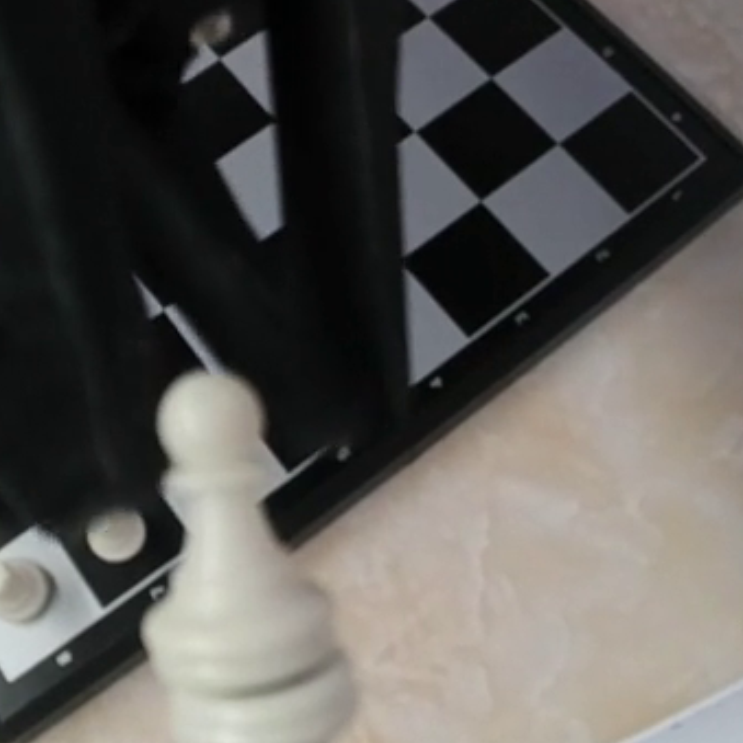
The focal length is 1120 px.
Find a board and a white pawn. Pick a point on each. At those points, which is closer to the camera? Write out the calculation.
Board: at (557, 161), depth ≈ 33.7 cm
White pawn: at (250, 665), depth ≈ 8.2 cm
Compare the depths: 8.2 < 33.7
Closer: white pawn
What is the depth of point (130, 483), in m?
0.09
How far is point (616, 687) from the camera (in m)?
0.29
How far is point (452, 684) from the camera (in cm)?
29.3
